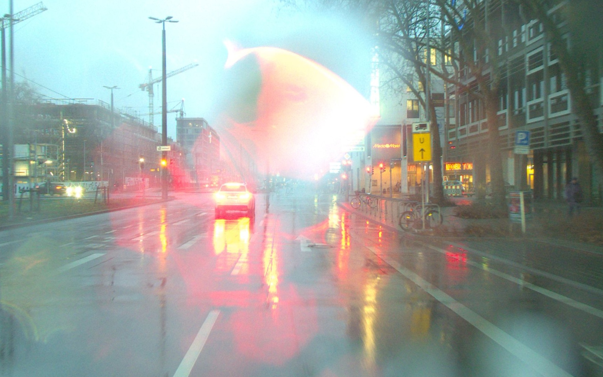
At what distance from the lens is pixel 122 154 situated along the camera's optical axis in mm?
49614

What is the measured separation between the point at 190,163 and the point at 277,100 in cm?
891

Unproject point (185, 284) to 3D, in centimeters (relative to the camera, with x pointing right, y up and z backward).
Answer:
(-972, -769, -5043)

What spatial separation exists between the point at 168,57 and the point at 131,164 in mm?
9049

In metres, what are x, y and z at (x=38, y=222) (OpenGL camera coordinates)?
(-9.16, -1.13, -21.09)

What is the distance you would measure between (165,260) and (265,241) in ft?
77.7

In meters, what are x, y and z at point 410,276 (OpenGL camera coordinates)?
(3.57, -2.76, -19.71)

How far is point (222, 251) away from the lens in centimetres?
2894

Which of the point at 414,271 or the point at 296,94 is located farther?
the point at 296,94

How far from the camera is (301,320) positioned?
5052 centimetres

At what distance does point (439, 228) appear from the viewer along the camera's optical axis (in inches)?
745

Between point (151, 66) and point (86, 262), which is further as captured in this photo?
point (151, 66)

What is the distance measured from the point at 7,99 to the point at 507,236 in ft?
55.1

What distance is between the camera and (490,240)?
1758 centimetres

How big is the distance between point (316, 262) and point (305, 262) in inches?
38.4

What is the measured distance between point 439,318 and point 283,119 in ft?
110

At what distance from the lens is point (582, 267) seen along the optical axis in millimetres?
11313

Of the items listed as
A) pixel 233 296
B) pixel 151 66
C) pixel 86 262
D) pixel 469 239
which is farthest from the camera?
pixel 151 66

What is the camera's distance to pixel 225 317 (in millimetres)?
6904

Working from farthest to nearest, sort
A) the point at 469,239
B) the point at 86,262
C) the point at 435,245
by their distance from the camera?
the point at 435,245
the point at 469,239
the point at 86,262

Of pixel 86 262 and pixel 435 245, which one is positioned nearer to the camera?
pixel 86 262

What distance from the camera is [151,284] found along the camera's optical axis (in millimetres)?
49863

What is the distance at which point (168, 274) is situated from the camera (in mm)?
50405
